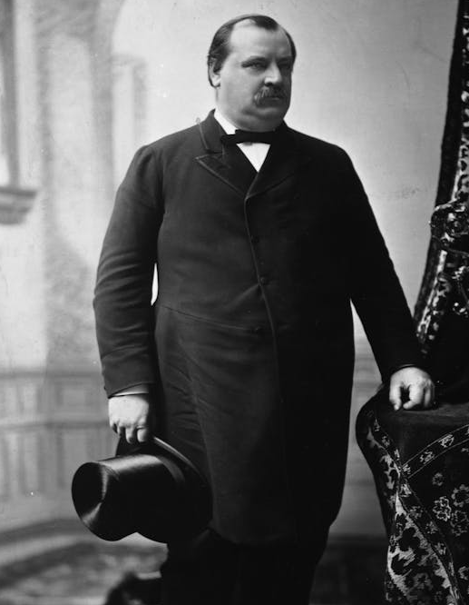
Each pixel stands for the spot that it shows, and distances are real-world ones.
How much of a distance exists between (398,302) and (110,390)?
2.15 ft

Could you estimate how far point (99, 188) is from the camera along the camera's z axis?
1894mm

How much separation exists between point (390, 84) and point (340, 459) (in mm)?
824

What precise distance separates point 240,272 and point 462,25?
0.72 meters

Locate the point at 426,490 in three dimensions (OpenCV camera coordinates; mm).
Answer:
(376, 366, 1648)

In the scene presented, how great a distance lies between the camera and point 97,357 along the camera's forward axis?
1867 mm

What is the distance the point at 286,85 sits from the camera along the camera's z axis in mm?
1871

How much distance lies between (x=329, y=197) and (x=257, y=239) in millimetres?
191

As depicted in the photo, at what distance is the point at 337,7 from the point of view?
190 centimetres

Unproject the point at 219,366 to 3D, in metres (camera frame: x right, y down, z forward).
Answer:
(-0.03, 0.14, 1.82)

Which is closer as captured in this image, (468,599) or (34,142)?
(468,599)

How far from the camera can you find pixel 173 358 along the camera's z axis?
185 centimetres

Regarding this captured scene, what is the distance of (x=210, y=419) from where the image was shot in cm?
181

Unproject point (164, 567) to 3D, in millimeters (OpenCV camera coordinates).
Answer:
(-151, 569, 1826)

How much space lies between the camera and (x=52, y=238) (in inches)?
74.5

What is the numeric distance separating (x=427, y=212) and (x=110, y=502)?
93cm

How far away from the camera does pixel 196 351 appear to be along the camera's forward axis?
1.84 metres

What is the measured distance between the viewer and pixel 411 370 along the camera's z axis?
5.98 ft

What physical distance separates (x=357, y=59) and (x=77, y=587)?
1.30m
